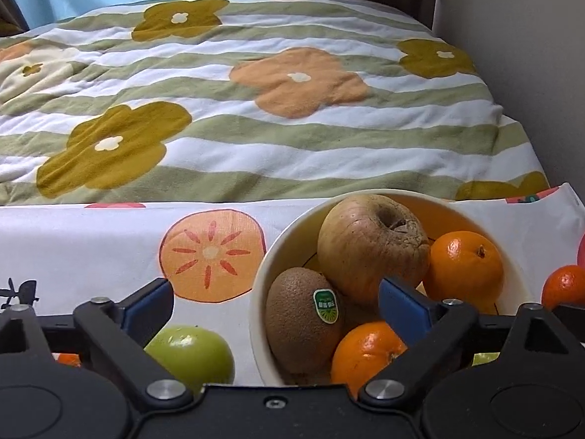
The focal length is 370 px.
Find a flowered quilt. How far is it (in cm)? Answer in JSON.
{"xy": [211, 99], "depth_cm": 69.9}
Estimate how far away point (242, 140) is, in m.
0.62
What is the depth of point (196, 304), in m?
0.25
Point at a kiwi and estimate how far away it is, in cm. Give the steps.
Location: (305, 317)
Edges: (264, 320), (343, 320)
Size in the image = 343 - 264 = 79 px
Real size ≈ 4.6 cm
Distance from the camera = focal length * real size / size in the image = 370 * 4.6 / 79 = 21.5 cm
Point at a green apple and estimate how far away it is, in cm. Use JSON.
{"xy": [195, 355], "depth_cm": 17.9}
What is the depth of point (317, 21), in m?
0.94
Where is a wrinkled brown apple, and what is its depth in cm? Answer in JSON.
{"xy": [371, 238], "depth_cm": 20.4}
